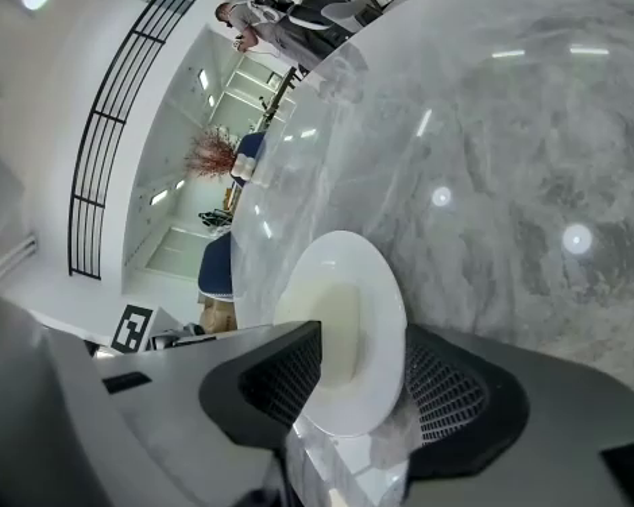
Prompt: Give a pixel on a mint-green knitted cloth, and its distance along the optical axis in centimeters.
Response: I can't find the mint-green knitted cloth in this picture.

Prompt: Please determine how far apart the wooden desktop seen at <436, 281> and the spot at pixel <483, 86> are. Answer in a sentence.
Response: I can't see the wooden desktop here.

